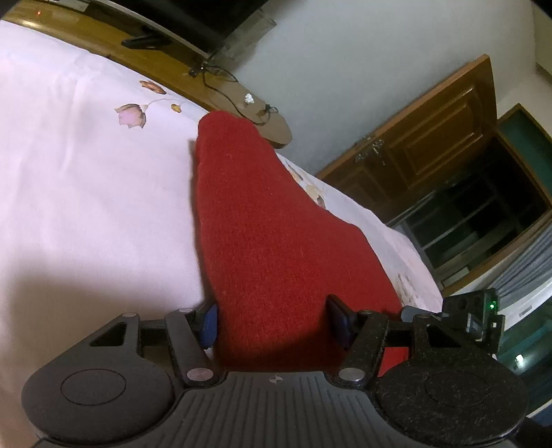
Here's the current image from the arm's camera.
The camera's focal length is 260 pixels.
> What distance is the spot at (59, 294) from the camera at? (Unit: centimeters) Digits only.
7.9
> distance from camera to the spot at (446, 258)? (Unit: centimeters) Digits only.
295.6
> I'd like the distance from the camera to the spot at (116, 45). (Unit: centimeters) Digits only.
36.3
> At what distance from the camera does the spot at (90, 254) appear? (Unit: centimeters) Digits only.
10.0
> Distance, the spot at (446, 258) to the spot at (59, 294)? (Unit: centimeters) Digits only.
375.1
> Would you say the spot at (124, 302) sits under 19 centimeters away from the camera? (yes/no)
Yes
